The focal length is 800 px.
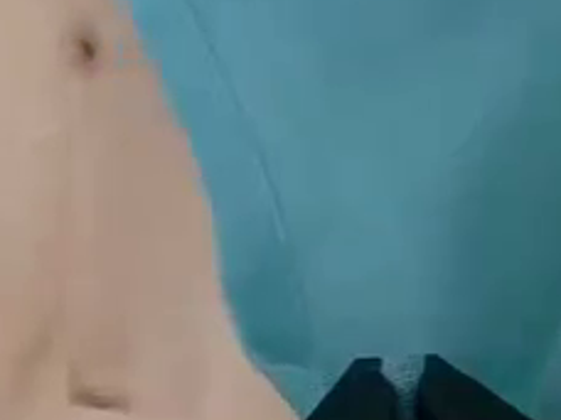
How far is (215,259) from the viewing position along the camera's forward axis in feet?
0.688

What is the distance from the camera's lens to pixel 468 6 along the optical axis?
0.187 metres

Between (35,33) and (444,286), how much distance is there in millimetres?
122

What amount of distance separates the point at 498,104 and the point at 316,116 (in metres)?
0.044

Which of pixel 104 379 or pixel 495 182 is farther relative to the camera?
pixel 104 379

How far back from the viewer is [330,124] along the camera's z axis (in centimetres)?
19.9

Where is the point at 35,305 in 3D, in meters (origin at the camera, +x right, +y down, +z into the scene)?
(-0.067, 0.027, 0.223)

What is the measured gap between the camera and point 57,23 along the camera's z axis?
0.208 m

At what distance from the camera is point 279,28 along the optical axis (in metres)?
0.198

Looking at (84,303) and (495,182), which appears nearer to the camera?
(495,182)

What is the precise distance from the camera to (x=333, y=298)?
20.4 cm

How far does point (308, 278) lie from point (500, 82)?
0.223 feet

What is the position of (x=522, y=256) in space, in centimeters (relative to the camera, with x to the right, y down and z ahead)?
(6.0, 1.2, 19.4)

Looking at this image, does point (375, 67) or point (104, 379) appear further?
point (104, 379)

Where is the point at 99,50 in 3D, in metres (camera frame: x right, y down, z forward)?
(-0.045, -0.040, 0.206)

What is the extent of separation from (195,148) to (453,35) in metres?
0.070

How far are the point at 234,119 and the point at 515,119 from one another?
69mm

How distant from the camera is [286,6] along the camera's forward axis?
0.644 ft

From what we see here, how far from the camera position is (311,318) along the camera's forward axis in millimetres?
206

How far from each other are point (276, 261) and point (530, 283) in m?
0.064

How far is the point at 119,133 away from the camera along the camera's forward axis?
0.209 m
